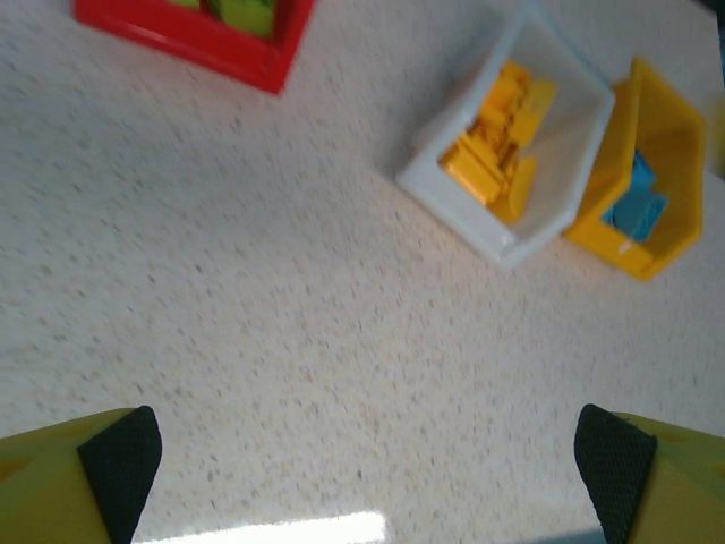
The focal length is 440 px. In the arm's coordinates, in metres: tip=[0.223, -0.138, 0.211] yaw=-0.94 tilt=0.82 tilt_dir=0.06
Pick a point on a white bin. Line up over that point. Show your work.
White bin: pixel (564, 146)
Where the gripper would land: (205, 382)
Error right in the picture ≈ 0.275 m
Error up in the picture ≈ 0.194 m
Picture right, in the arm's axes = (cos(yaw), sin(yaw)) = (cos(-0.94), sin(-0.94)) = (0.590, -0.808)
Picture up, in the arm's axes = (-sin(yaw), cos(yaw)) = (0.808, 0.590)
Move = error right · picture right + error up · picture up = 0.275 · (0.590, -0.808) + 0.194 · (0.808, 0.590) = (0.319, -0.108) m
Goal = tip + move = (0.223, -0.138) + (0.319, -0.108) = (0.542, -0.246) m
Distance to move = √(0.319² + (-0.108)²) = 0.337 m
Lined up before the move (within 0.02 m)? 0.337 ≥ 0.02, so no
